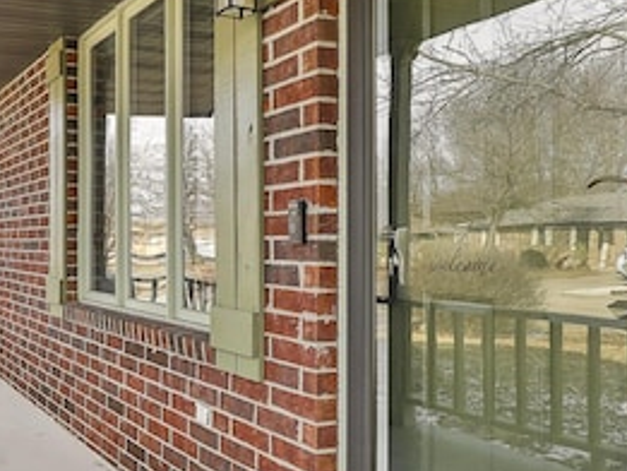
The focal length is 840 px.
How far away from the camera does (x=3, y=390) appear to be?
579cm

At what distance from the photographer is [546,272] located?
200 cm

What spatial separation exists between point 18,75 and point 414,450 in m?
4.63

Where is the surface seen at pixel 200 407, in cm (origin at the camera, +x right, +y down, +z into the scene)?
(-43, 66, 319)

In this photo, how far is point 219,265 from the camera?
299 centimetres

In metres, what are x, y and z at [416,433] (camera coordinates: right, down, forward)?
(0.27, 0.54, 2.35)

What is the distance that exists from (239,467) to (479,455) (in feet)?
3.43

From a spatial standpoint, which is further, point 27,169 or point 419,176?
point 27,169

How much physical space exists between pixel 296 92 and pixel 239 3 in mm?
413

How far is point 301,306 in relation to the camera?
2598 millimetres

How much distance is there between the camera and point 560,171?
1960mm

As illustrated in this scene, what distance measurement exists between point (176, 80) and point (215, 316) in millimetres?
1200

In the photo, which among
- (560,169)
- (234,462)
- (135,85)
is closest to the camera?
(560,169)

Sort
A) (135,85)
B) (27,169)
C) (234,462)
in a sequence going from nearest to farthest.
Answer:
(234,462), (135,85), (27,169)

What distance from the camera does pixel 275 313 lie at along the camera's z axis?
8.95 ft

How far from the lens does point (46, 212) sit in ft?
17.0

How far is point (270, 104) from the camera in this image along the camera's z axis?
9.07 feet

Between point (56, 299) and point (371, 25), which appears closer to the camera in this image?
point (371, 25)

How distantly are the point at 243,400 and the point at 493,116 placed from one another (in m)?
1.33

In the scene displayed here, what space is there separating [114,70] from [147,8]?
528mm

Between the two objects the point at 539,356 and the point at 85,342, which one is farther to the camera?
the point at 85,342

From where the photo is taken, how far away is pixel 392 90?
2.41 meters

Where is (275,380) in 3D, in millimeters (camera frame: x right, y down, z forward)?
(-130, 467, 2722)
